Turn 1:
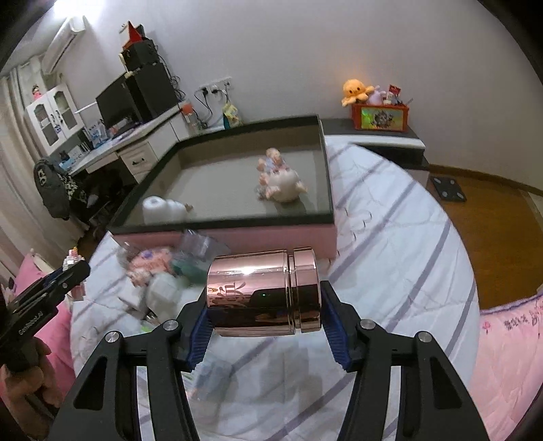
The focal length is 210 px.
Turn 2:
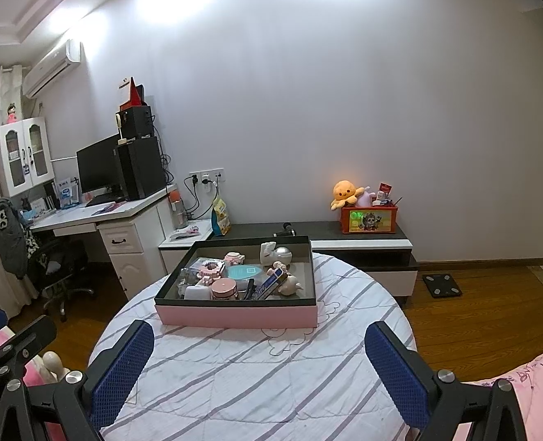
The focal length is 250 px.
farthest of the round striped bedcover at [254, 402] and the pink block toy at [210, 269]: The pink block toy
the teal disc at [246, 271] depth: 484 millimetres
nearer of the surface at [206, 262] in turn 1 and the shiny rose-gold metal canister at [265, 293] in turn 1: The shiny rose-gold metal canister at [265, 293] in turn 1
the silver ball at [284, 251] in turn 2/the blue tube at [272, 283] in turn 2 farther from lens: The silver ball
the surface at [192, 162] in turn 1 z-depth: 379 millimetres
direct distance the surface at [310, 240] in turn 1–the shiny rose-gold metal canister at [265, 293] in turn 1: 92 millimetres
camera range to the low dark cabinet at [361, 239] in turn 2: 1317 millimetres
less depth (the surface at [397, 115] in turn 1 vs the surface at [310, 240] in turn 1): The surface at [310, 240] in turn 1
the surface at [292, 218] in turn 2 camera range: 1638 millimetres
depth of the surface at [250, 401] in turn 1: 119 millimetres
